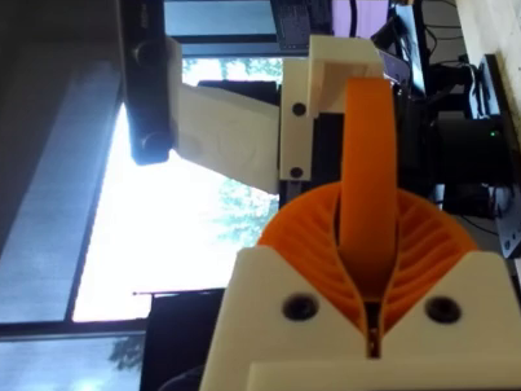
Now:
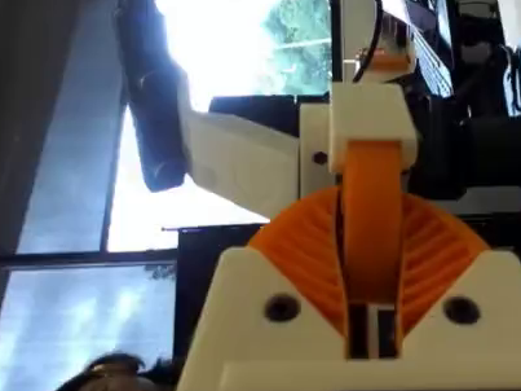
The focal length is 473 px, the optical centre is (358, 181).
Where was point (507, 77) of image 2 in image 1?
[472, 93]
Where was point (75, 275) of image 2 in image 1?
[36, 347]
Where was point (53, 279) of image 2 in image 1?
[11, 351]
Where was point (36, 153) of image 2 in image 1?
[9, 218]
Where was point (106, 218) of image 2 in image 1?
[75, 283]
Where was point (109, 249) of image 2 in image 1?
[74, 318]
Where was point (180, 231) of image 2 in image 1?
[152, 295]
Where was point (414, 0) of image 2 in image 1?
[390, 53]
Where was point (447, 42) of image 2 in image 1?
[420, 86]
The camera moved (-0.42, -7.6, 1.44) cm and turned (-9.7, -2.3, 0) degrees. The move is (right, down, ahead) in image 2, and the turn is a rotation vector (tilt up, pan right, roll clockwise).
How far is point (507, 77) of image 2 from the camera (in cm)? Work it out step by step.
Same point in image 1: (472, 93)
Lens distortion: small
With the camera's turn undone = (472, 93) rotated by (9.7, 2.3, 0) degrees = (498, 5)
Disparity in y = 5 - 77 = -72 px
Pixels from centre = 5 - 181 = -176 px
Depth = (focal length · move down - pixels from centre · move ahead) / disparity = (473 · (-7.6) - (-176) · 1.44) / (-72) = (-3594.8 - (-253.44)) / (-72) = -3341.36 / (-72) = 46.4 cm
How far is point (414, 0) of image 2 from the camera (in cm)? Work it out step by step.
Same point in image 1: (390, 53)
Lens distortion: small
With the camera's turn undone = (390, 53) rotated by (9.7, 2.3, 0) degrees = (412, -39)
Disparity in y = -39 - 0 = -39 px
Pixels from centre = -39 - 181 = -220 px
Depth = (focal length · move down - pixels from centre · move ahead) / disparity = (473 · (-7.6) - (-220) · 1.44) / (-39) = (-3594.8 - (-316.8)) / (-39) = -3278 / (-39) = 84.1 cm
